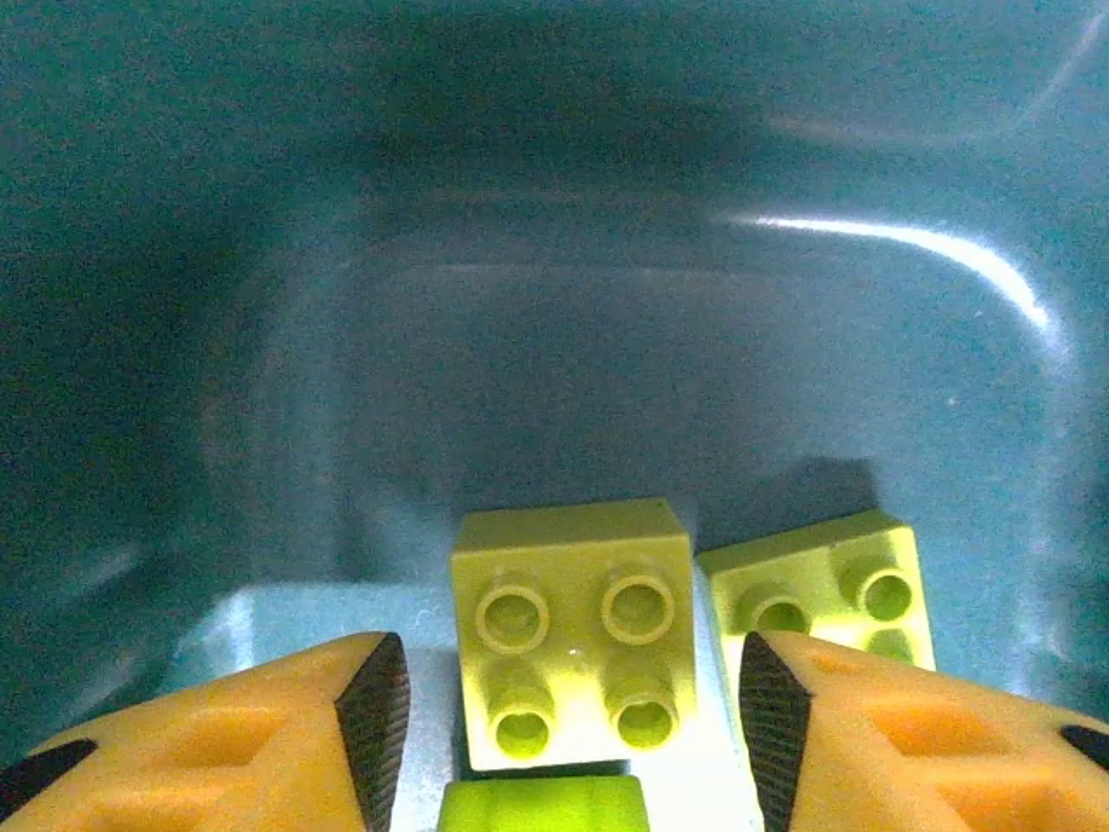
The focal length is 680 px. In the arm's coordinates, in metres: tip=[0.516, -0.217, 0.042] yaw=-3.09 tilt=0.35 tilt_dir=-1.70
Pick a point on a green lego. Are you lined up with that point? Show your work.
Green lego: at (548, 805)
Spot straight below the gripper: (573, 664)
Gap right in the image: about -0.004 m
Gap up in the image: about -0.024 m
Image right, in the arm's axes = (cos(yaw), sin(yaw)) = (cos(-3.09), sin(-3.09)) = (-0.999, -0.052)
Image up, in the arm's axes = (-sin(yaw), cos(yaw)) = (0.052, -0.999)
Move = gap right * image right + gap up * image up = -0.004 * (-0.999, -0.052) + (-0.024) * (0.052, -0.999) = (0.003, 0.024) m
New position = tip + move = (0.516, -0.217) + (0.003, 0.024) = (0.519, -0.193) m
Distance to move = sqrt(0.003^2 + 0.024^2) = 0.024 m
Lined up (within 0.02 m)? 0.024 >= 0.02, so no
